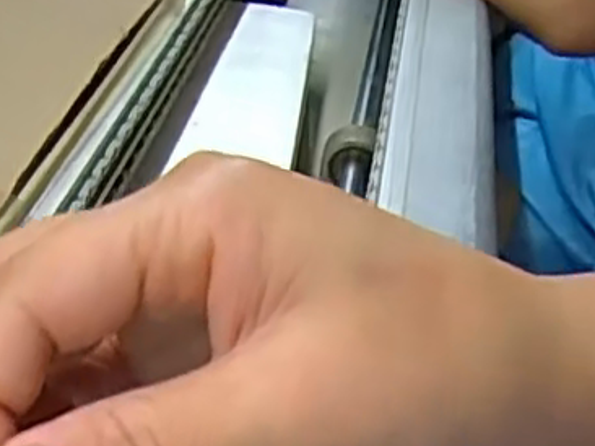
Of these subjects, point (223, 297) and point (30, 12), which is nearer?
point (223, 297)

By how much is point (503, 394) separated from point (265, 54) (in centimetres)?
52.6

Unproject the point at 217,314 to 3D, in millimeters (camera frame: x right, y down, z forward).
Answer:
(-15, 17, 185)

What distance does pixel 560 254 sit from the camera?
2.790ft

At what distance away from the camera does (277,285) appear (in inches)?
7.13

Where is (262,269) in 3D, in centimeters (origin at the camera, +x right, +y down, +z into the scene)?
(-0.6, 0.8, 18.1)

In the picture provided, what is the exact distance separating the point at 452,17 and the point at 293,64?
0.112m

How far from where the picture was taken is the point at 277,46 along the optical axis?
2.315 feet

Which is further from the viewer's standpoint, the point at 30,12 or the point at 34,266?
the point at 30,12

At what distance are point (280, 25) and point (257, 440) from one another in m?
0.601

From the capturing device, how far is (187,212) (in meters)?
0.180

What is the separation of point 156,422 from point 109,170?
12.03 inches

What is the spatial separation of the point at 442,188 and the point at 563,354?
0.240 m

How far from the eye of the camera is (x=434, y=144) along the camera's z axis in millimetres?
468

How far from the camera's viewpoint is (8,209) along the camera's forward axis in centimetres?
39.0

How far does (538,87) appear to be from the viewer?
88.6 centimetres

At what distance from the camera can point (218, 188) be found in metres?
0.182

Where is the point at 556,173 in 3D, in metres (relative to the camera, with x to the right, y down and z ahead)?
(0.211, -0.041, 0.859)

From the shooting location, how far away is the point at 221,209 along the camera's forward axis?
0.592 feet

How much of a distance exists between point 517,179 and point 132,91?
1.457ft
